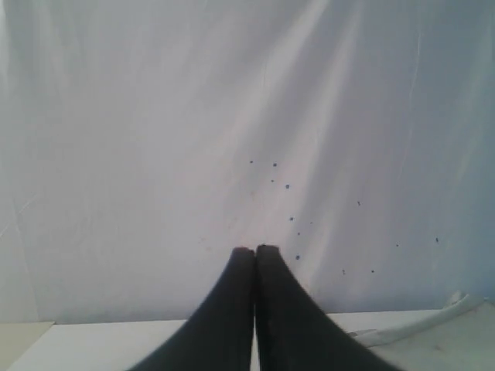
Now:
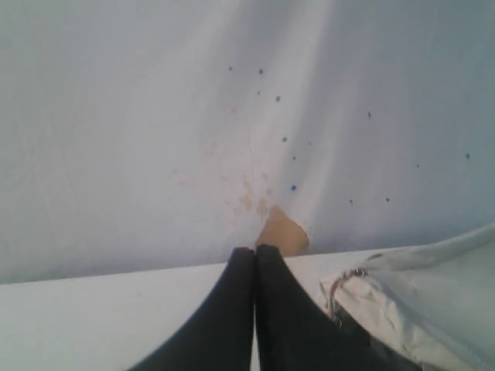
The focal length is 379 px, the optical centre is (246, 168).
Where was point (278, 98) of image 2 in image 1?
[287, 186]
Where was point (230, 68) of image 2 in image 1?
[251, 161]
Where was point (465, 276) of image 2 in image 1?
[412, 351]
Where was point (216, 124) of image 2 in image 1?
[239, 204]
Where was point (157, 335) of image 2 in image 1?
out of view
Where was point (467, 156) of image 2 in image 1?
[436, 240]
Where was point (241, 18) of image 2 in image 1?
[262, 129]
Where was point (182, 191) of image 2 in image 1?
[209, 255]
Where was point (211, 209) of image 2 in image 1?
hidden
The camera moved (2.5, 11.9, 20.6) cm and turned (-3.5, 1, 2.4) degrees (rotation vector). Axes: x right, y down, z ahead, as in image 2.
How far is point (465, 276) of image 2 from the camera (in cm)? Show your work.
Match in image 1: (412, 351)
Lens distortion: small
Without the rotation = (412, 351) rotated by (3.5, -1, -2.4) degrees = (407, 315)
Parallax in x = 407 − 465 = -58 px
Pixels from centre = 407 − 246 = 161 px
Depth = (focal length × move right − pixels from centre × move ahead) ÷ parallax = (379 × 2.5 − 161 × 20.6) ÷ (-58) = (947.5 − 3316.6) ÷ (-58) = -2369.1 ÷ (-58) = 40.8 cm
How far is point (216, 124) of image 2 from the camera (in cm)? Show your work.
Match in image 1: (239, 204)
Lens distortion: small
Without the rotation = (239, 204) rotated by (3.5, -1, -2.4) degrees = (233, 181)
Parallax in y = 181 − 124 = 57 px
Pixels from centre = 181 − 168 = 13 px
Depth = (focal length × move down − pixels from centre × move ahead) ÷ parallax = (379 × 11.9 − 13 × 20.6) ÷ 57 = (4510.1 − 267.8) ÷ 57 = 4242.3 ÷ 57 = 74.4 cm
